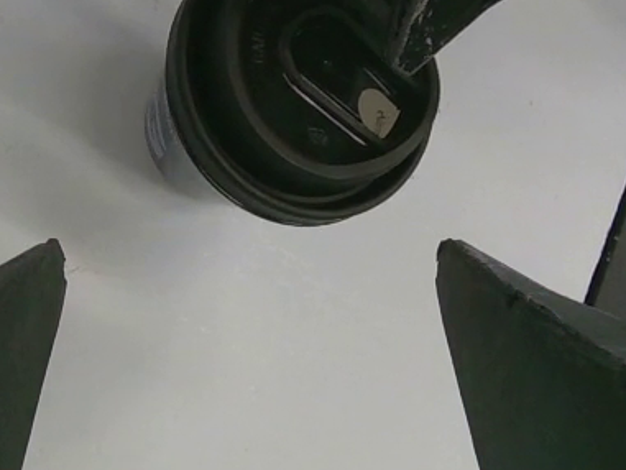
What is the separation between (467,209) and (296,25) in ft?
0.635

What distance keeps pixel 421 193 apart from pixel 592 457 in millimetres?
253

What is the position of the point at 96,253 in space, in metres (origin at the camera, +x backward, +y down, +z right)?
(-0.261, 0.008, -0.090)

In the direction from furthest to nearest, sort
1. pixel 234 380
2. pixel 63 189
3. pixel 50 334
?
pixel 234 380, pixel 63 189, pixel 50 334

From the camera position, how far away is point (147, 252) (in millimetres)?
271

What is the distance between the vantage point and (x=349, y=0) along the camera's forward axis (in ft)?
0.632

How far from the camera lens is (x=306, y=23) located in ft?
0.603

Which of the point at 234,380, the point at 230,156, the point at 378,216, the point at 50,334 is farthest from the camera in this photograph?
the point at 378,216

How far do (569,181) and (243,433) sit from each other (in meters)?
0.233

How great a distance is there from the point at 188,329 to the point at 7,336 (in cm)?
16.7

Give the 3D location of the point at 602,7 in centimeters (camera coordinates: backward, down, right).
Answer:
(-40.2, -14.1, 17.8)

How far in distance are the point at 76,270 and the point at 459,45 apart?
0.231 m

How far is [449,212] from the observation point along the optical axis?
13.51 inches

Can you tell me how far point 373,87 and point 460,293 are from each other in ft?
0.267

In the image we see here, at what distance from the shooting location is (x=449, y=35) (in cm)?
17.4

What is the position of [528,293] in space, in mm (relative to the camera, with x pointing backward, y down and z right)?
(-114, 10, 36)

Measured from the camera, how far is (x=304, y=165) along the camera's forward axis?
0.587 ft

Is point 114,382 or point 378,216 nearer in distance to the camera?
point 114,382

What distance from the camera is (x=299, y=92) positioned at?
182 mm

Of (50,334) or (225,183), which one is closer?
(50,334)

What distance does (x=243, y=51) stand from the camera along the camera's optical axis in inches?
6.90

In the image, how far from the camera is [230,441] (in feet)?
0.938

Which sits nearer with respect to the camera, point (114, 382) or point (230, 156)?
point (230, 156)
